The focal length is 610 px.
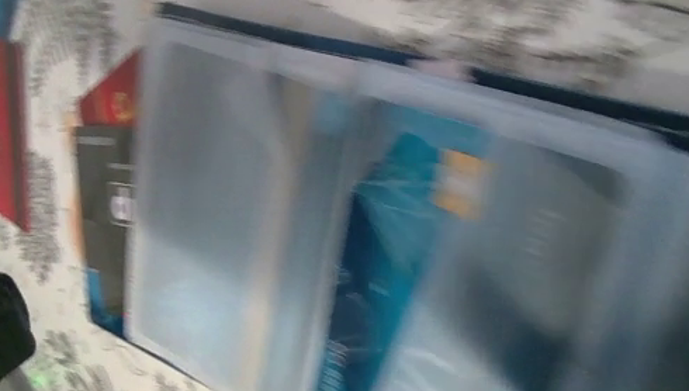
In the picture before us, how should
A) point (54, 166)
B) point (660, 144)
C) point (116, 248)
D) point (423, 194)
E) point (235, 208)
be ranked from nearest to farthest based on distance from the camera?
point (660, 144) < point (423, 194) < point (235, 208) < point (116, 248) < point (54, 166)

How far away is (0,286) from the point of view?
0.12 metres

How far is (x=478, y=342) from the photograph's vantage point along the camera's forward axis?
10.8 cm

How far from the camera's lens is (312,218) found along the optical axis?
133 millimetres

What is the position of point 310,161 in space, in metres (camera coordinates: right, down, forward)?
(-0.008, -0.007, 0.133)

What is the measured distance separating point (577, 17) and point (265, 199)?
7.6 cm

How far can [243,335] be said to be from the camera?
154mm

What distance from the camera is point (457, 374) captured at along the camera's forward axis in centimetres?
11.2

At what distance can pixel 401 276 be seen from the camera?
11.9cm

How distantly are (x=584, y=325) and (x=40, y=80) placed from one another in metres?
0.23

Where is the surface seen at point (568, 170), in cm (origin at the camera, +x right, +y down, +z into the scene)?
(3.5, -0.4, 9.5)

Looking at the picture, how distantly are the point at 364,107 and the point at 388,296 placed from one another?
38 mm

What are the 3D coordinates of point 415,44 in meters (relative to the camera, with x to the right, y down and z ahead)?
(0.015, -0.031, 0.127)

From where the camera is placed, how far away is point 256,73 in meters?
0.14

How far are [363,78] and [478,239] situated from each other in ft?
0.13

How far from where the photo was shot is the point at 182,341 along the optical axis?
0.560ft

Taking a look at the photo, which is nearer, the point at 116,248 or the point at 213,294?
the point at 213,294

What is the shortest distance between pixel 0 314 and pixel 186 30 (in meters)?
0.08

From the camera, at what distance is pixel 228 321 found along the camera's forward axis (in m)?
0.16

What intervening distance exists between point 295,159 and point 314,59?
0.02 m

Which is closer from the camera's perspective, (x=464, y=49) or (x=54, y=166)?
(x=464, y=49)

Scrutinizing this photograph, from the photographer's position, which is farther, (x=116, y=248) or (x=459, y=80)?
(x=116, y=248)

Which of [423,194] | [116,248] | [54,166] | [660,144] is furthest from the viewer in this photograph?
[54,166]
